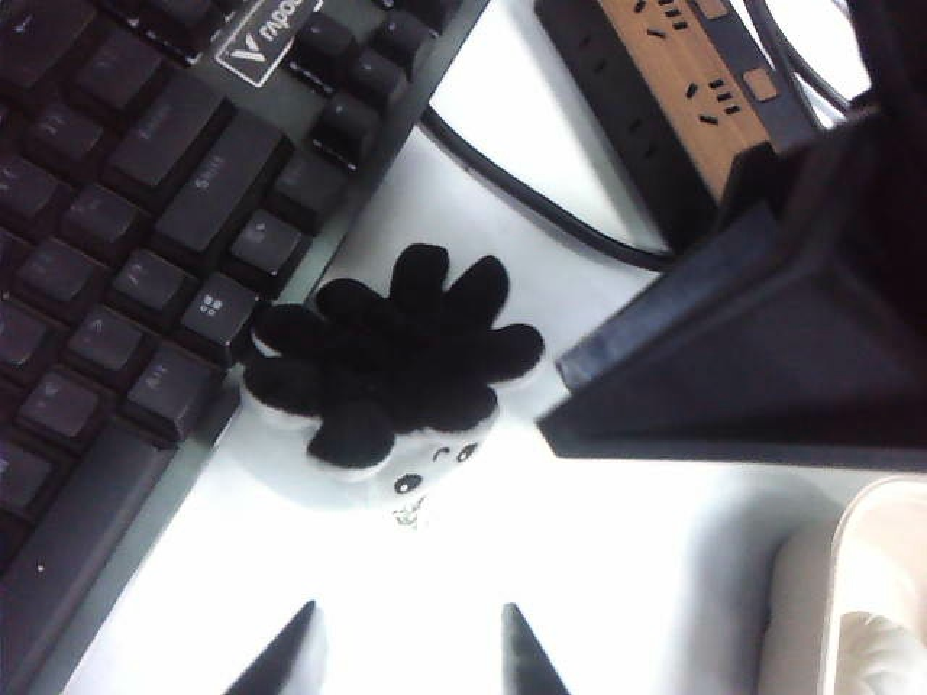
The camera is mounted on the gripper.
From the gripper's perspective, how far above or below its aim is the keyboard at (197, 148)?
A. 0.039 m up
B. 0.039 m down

A. 0.039 m up

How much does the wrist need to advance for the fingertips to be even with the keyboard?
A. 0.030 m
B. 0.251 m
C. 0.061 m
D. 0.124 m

D. 0.124 m

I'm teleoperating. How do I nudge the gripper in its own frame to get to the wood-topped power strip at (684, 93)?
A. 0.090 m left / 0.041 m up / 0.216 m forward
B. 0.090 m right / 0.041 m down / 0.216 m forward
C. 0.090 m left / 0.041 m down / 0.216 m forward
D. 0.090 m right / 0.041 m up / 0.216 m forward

D. 0.090 m right / 0.041 m up / 0.216 m forward

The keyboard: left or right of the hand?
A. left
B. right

A. left

